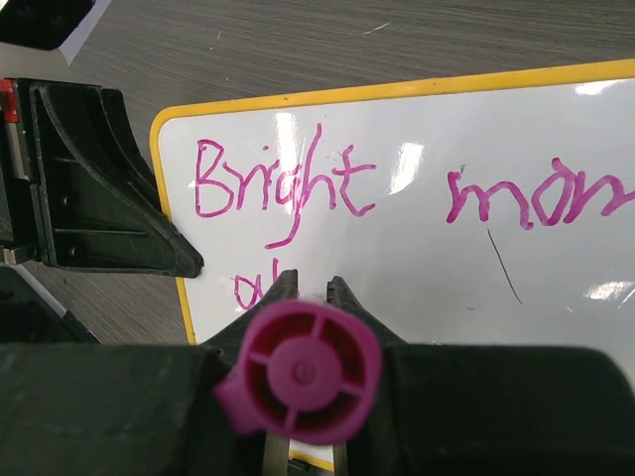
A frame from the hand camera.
Point 619,197 has a depth from the camera of 0.129 metres.
In camera coordinates, point 566,80 has a depth of 0.126 metres.
The distance between the lens and point 577,197 is 0.134 metres.
Measured from the camera, point 279,108 is 0.172 metres away.
The straight-line distance between point 279,108 and point 511,89 is 0.093 metres.
In the real scene, point 577,197 and point 596,317 are separated by 0.046 metres, point to point.
